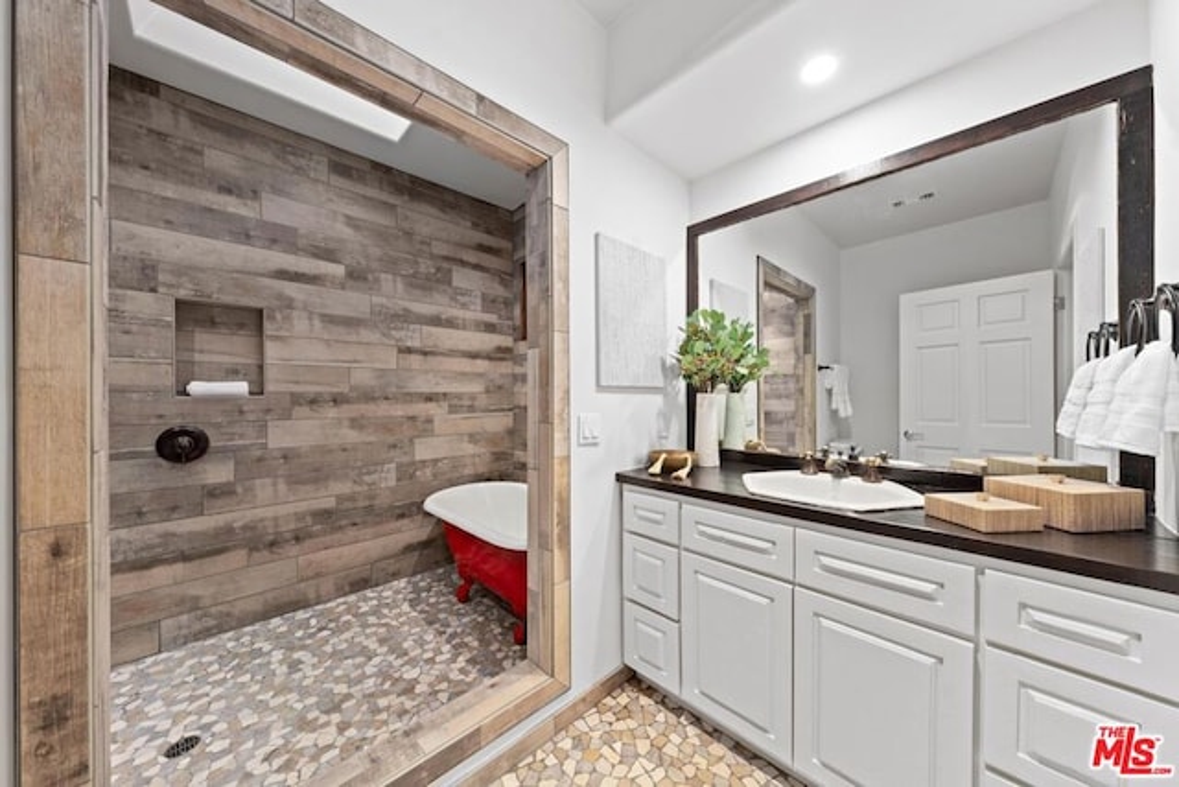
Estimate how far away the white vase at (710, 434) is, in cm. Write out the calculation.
Edges: (711, 392), (707, 467)
Actual span ≈ 35.5 cm
Apparent span = √((711 − 707)² + (467 − 392)²) = 75 px
Focal length ≈ 460 px
Distance from the camera = focal length × actual span ÷ apparent span = 460 × 35.5 ÷ 75 = 217.7 cm
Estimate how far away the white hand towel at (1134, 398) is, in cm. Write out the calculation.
Edges: (1153, 341), (1135, 453)
Actual span ≈ 24.8 cm
Apparent span = √((1153 − 1135)² + (453 − 341)²) = 113 px
Distance from the camera = focal length × actual span ÷ apparent span = 460 × 24.8 ÷ 113 = 101.0 cm
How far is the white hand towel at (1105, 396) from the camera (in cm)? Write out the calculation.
Edges: (1121, 348), (1089, 447)
Actual span ≈ 25.7 cm
Apparent span = √((1121 − 1089)² + (447 − 348)²) = 104 px
Distance from the camera = focal length × actual span ÷ apparent span = 460 × 25.7 ÷ 104 = 113.7 cm
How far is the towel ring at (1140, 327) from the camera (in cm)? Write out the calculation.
Edges: (1142, 298), (1139, 351)
Actual span ≈ 12.8 cm
Apparent span = √((1142 − 1139)² + (351 − 298)²) = 53 px
Distance from the camera = focal length × actual span ÷ apparent span = 460 × 12.8 ÷ 53 = 111.1 cm
